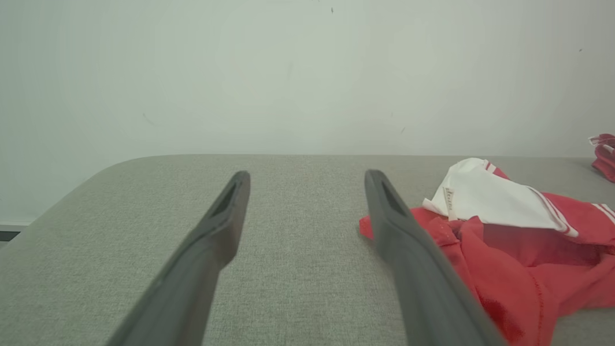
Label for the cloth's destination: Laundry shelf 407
Depth check: is the spot at pixel column 277, row 247 in front of the spot at pixel column 312, row 36 from the camera's point of view?
Answer: yes
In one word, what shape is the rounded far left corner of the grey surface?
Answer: Curved
Find out if the garment at column 517, row 234 is farther than 70 centimetres from the camera
Answer: no
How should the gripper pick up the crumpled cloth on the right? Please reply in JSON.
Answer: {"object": "crumpled red and white cloth", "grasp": "pinch a raised fold between the fingers", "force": "gentle but firm", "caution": "lift slowly so the fabric does not snag or slip"}
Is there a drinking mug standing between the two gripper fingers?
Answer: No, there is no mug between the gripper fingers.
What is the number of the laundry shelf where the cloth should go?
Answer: The cloth should go to laundry shelf 407.
